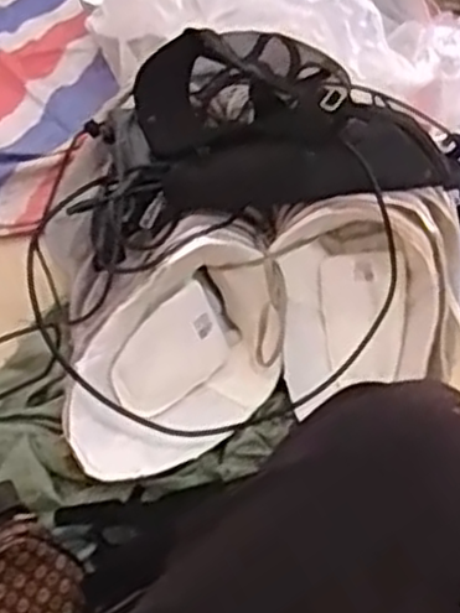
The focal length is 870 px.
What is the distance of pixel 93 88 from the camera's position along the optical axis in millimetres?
1352

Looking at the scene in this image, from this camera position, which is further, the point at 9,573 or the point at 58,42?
the point at 58,42

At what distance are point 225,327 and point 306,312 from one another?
96 mm

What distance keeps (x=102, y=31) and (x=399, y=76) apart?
0.43 meters

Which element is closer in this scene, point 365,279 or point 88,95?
point 365,279

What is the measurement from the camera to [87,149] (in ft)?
3.39

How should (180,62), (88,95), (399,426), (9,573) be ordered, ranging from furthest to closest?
(88,95) > (180,62) > (9,573) > (399,426)

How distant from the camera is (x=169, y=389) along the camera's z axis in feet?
2.88

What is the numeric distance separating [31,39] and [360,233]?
0.75 metres

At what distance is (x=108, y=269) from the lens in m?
0.86

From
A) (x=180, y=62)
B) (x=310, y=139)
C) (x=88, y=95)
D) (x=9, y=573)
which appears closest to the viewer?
(x=9, y=573)

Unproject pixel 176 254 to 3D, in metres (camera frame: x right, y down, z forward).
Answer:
(-0.051, -0.051, 0.839)

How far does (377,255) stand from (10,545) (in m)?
0.45

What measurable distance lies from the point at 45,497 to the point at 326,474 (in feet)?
1.62

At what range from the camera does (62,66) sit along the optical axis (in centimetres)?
137.5

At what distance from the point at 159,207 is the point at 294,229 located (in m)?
0.15

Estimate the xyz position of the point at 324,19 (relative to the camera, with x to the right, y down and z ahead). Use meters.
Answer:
(0.108, -0.332, 0.975)

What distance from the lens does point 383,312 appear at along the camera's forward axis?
0.86m

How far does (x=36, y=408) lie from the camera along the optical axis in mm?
919

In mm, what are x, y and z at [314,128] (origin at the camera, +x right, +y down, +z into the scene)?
(84, -178, 854)

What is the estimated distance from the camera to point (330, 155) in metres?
0.89

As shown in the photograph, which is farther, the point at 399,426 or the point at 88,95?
the point at 88,95

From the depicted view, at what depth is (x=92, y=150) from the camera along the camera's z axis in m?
1.03
